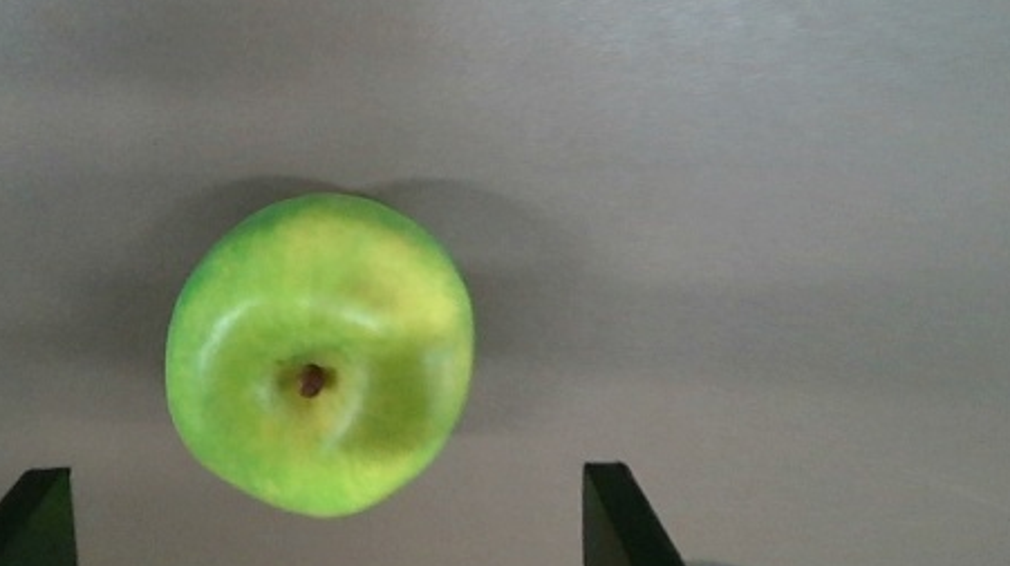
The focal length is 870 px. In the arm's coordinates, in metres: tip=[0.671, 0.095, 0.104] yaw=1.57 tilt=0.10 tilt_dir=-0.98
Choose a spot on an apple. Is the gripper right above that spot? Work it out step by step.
Apple: pixel (323, 325)
Where the gripper would land: (352, 391)
Offset right in the image ≈ -0.007 m
Offset up in the image ≈ 0.016 m
Image right, in the arm's axes = (cos(yaw), sin(yaw)) = (cos(1.57), sin(1.57)) = (0.001, 1.000)
Image up, in the arm's axes = (-sin(yaw), cos(yaw)) = (-1.000, 0.001)
Move = offset right × image right + offset up × image up = -0.007 × (0.001, 1.000) + 0.016 × (-1.000, 0.001) = (-0.016, -0.007) m
Goal = tip + move = (0.671, 0.095) + (-0.016, -0.007) = (0.655, 0.088) m
Length of the move = √((-0.016)² + (-0.007)²) = 0.017 m
Lined up (within 0.02 m)? 0.017 < 0.02, so yes
